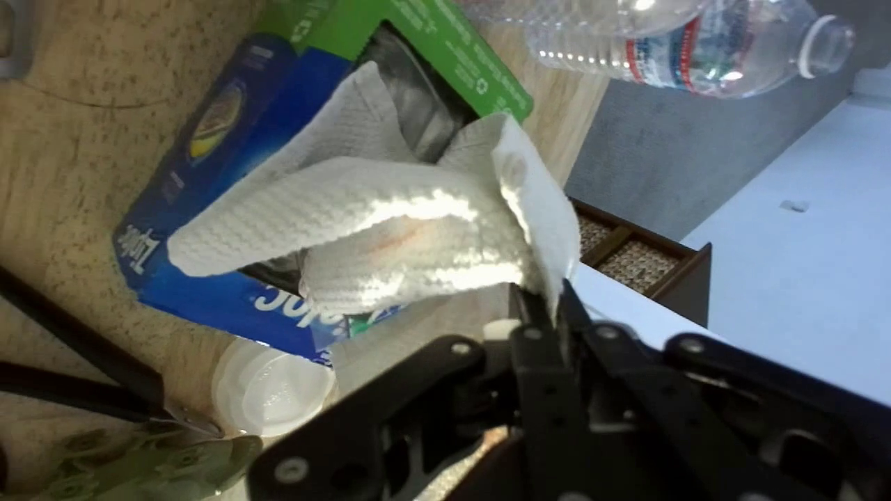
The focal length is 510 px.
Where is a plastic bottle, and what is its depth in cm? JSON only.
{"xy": [756, 42], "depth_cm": 26.4}
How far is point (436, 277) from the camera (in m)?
0.16
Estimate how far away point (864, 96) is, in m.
3.08
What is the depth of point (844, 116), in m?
3.02
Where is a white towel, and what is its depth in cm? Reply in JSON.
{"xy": [415, 230], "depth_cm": 16.4}
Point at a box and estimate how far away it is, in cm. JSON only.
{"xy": [317, 37], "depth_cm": 21.6}
